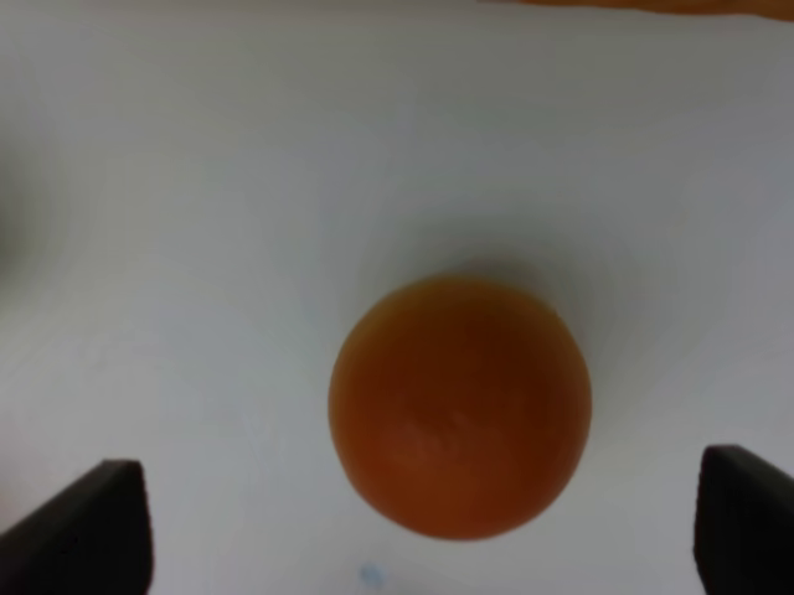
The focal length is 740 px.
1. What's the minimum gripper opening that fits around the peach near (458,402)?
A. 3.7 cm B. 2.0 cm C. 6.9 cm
C. 6.9 cm
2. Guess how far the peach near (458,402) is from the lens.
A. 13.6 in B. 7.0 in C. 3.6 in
B. 7.0 in
